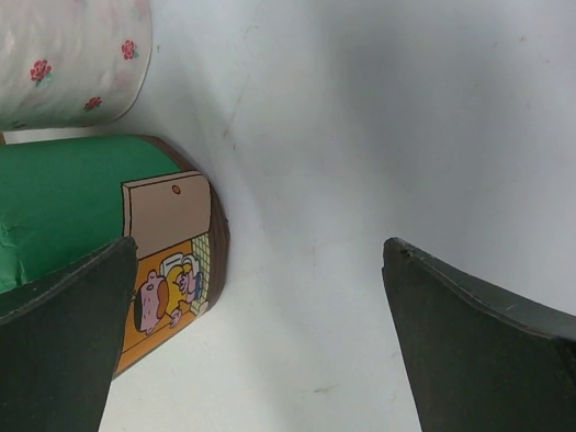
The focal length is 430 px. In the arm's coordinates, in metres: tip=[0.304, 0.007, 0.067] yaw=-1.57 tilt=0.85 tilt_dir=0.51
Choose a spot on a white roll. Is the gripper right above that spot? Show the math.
White roll: pixel (29, 25)
Where the gripper would land: (314, 215)
Gap right in the picture ≈ -0.084 m
Gap up in the picture ≈ 0.078 m
Picture right, in the arm's axes = (cos(yaw), sin(yaw)) = (cos(-1.57), sin(-1.57)) = (0.001, -1.000)
Picture up, in the arm's axes = (-sin(yaw), cos(yaw)) = (1.000, 0.001)
Move = gap right × picture right + gap up × picture up = -0.084 × (0.001, -1.000) + 0.078 × (1.000, 0.001) = (0.078, 0.084) m
Goal = tip + move = (0.304, 0.007) + (0.078, 0.084) = (0.382, 0.091) m
Distance to move = √(0.078² + 0.084²) = 0.115 m
Lined up (within 0.02 m)? 0.115 ≥ 0.02, so no
